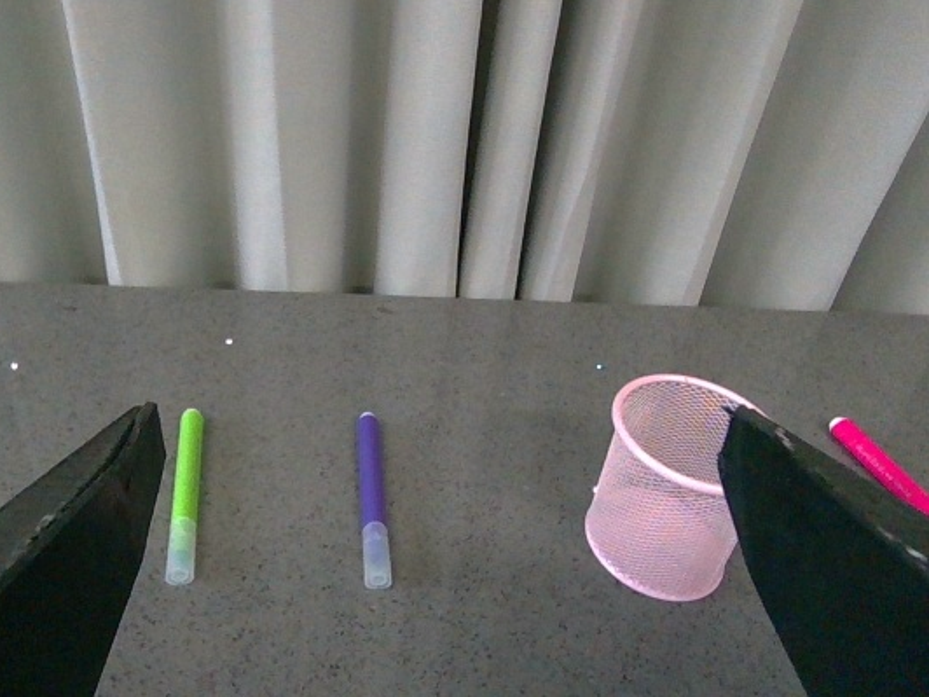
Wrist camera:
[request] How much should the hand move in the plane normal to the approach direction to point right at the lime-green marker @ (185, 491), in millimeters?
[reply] 122 millimeters left / 255 millimeters down
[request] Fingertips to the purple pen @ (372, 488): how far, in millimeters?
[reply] Around 359 millimeters
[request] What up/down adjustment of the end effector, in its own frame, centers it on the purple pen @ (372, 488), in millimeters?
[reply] 263 millimeters down
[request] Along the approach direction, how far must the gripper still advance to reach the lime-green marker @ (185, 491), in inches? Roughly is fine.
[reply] Around 9 inches
